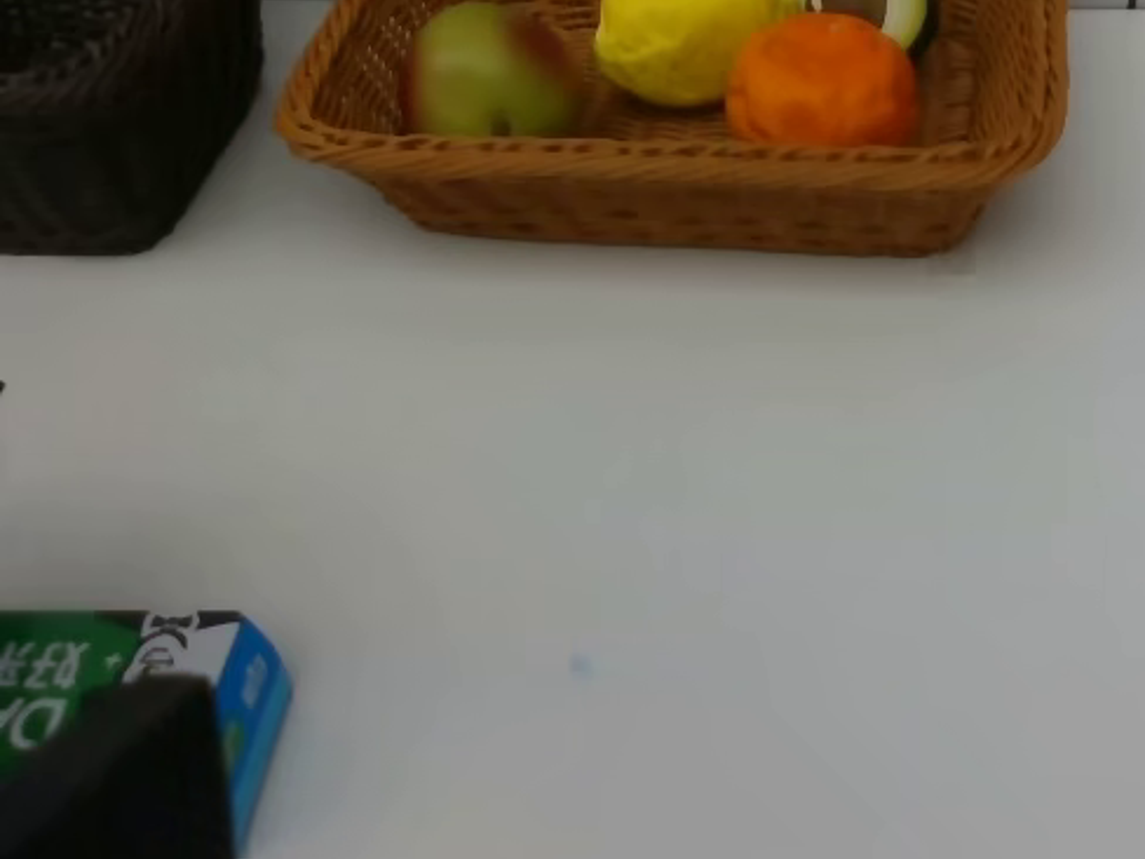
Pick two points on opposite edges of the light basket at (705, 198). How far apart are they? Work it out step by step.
Actual span ≈ 29.4 cm
Opposite edges: (292, 68), (1068, 72)
Apparent span = √((1068 - 292)² + (72 - 68)²) = 776 px
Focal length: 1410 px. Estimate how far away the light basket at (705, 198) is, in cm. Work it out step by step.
Depth = focal length × actual span / apparent span = 1410 × 29.4 / 776 = 53.4 cm
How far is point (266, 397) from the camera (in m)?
0.524
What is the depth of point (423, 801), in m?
0.407
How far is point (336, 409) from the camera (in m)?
0.517
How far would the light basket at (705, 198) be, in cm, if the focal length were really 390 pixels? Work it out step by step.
Depth = focal length × actual span / apparent span = 390 × 29.4 / 776 = 14.8 cm
